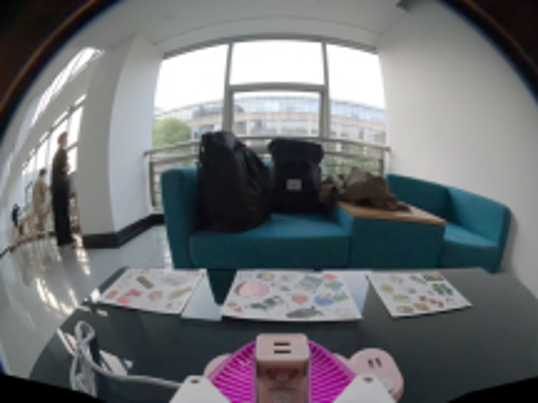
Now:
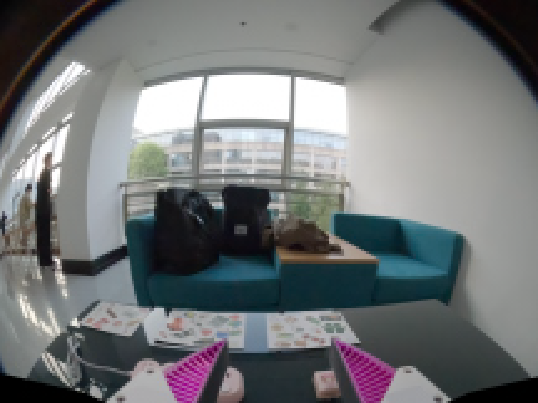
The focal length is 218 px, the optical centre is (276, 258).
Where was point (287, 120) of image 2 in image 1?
[322, 84]
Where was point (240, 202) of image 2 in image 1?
[292, 155]
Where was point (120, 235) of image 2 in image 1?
[147, 204]
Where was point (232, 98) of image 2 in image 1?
[262, 63]
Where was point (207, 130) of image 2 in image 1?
[238, 94]
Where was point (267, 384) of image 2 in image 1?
[413, 364]
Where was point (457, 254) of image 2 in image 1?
[505, 227]
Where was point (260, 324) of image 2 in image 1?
[365, 285]
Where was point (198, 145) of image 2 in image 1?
[228, 109]
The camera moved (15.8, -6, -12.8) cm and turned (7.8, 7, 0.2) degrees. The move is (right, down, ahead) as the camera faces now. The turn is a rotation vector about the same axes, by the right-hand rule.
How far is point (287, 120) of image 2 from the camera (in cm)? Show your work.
Same point in image 1: (322, 84)
Lens distortion: too large to triangulate
Estimated depth: about 259.6 cm
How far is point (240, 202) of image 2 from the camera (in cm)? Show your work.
Same point in image 1: (292, 155)
Lens distortion: too large to triangulate
Estimated depth: about 126.0 cm
